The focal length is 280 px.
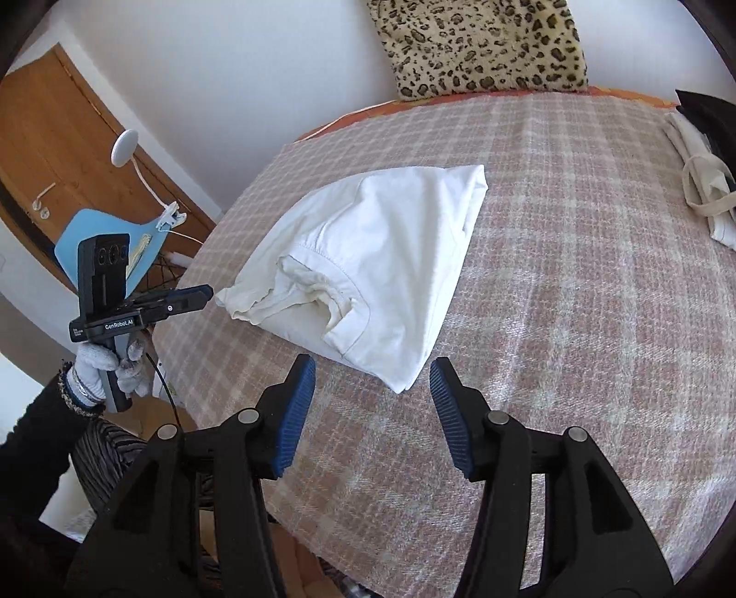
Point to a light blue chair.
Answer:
[86, 224]

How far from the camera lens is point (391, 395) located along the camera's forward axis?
0.602 feet

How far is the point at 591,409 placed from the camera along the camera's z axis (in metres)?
0.114

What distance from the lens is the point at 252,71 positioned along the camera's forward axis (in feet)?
1.999

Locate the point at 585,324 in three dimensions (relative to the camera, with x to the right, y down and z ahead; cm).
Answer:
(13.7, 2.2, 14.1)

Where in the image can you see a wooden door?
(69, 152)

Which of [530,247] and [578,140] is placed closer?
[530,247]

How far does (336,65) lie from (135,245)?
2.922 feet

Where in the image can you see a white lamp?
(125, 145)

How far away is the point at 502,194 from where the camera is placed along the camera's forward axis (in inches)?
9.00

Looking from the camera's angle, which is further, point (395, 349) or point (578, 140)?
point (578, 140)

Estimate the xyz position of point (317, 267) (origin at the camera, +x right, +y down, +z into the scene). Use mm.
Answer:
(-42, -18, 225)

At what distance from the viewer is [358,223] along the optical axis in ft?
0.799

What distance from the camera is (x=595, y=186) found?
0.601 feet

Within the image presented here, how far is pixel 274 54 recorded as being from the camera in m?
0.541

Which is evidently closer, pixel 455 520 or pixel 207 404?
pixel 455 520

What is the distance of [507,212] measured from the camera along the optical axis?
21.6cm

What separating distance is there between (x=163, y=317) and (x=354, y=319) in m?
0.188

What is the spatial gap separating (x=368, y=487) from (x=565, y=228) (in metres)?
0.236

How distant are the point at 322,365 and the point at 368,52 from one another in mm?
640
